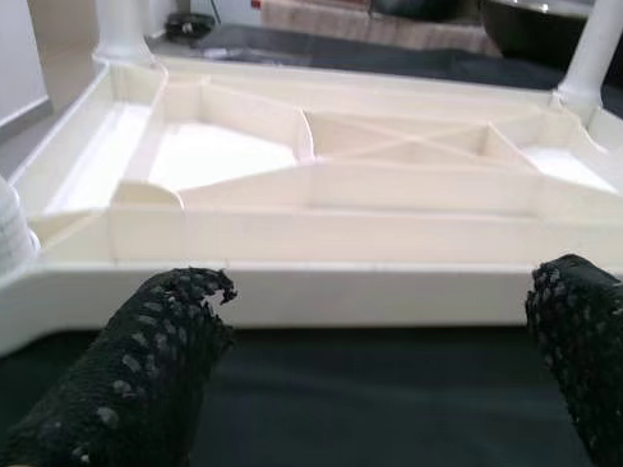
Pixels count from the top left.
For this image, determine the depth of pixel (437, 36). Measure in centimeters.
100.7 cm

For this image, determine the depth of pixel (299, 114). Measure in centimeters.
34.3 cm

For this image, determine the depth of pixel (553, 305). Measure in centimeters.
9.0 cm

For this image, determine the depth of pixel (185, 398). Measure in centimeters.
7.7 cm

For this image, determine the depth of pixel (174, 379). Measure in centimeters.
7.4 cm

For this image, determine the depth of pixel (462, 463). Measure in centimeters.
16.5 cm

